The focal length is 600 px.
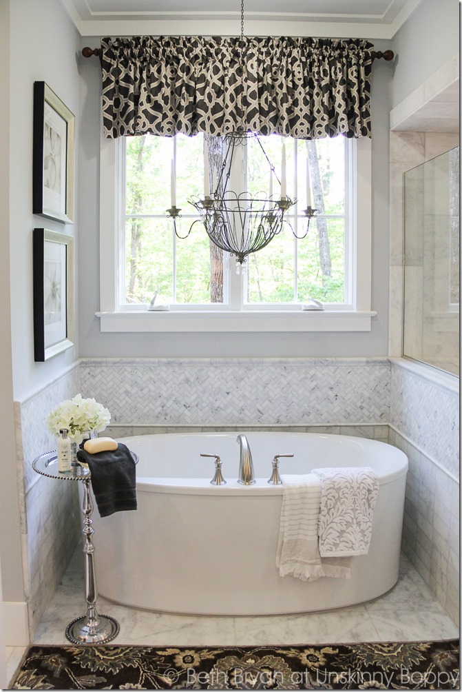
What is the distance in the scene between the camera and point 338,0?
3.07 m

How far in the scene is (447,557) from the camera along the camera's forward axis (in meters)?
2.62

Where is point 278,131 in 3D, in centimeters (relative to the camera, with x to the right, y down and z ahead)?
(26, -117, 327)

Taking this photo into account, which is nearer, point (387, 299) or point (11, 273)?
point (11, 273)

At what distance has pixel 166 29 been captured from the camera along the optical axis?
10.7 feet

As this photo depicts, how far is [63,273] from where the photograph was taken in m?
2.95

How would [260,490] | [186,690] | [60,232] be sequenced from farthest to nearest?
[60,232]
[260,490]
[186,690]

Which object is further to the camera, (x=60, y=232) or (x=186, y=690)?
(x=60, y=232)

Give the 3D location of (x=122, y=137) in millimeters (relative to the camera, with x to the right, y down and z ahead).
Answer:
(-620, -1195, 3426)

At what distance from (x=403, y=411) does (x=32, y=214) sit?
2107 millimetres

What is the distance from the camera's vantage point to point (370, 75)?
330 centimetres

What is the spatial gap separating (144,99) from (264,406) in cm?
181

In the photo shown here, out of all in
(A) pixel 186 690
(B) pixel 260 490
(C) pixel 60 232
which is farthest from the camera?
(C) pixel 60 232

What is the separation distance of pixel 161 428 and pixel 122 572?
964mm

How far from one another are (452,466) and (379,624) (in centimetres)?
73

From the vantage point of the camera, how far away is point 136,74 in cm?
324

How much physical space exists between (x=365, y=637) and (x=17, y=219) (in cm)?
217

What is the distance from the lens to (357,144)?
338 centimetres

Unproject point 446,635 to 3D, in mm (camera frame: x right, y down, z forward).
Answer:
(880, 1179, 2438)

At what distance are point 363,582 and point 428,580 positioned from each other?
41cm

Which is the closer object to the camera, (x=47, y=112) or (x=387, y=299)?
(x=47, y=112)

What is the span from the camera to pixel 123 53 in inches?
127

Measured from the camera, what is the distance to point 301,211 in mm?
3484
